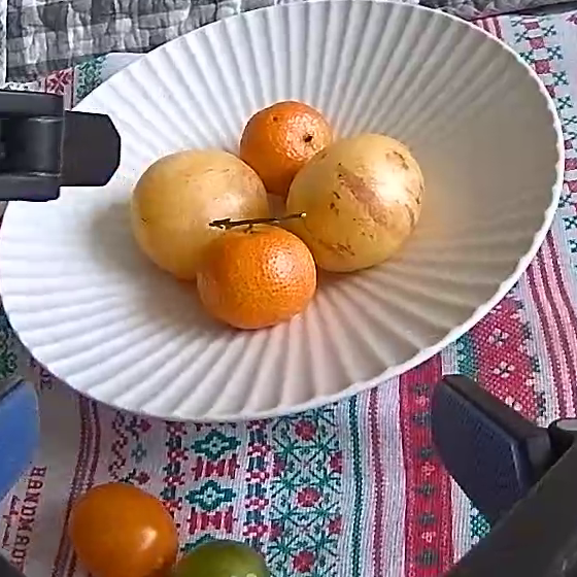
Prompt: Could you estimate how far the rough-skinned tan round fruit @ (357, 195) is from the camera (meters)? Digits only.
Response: 0.244

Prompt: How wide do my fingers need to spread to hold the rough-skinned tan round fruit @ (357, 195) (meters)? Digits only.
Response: 0.046

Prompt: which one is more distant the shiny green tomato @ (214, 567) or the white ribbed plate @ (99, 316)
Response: white ribbed plate

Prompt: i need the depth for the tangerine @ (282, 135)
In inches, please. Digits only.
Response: 11.4

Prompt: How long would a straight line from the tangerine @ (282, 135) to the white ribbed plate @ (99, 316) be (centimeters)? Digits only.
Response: 9.6

